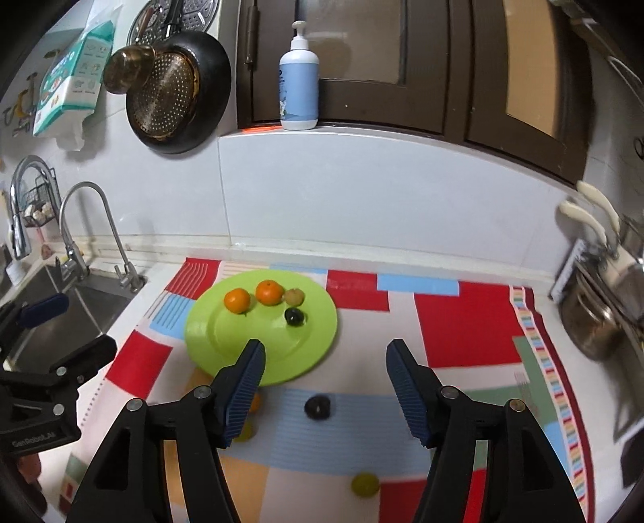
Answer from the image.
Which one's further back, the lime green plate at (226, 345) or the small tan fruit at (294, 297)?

the small tan fruit

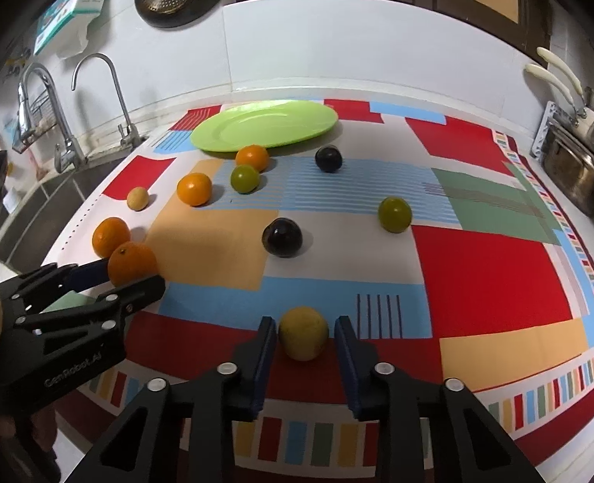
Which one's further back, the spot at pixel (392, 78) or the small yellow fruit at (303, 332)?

the spot at pixel (392, 78)

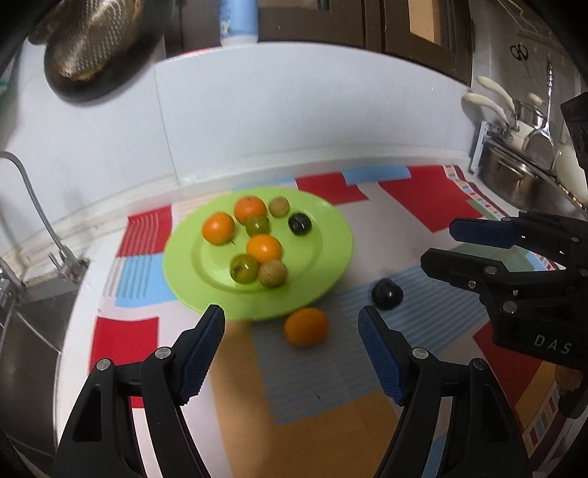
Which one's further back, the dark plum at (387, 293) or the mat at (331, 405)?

the dark plum

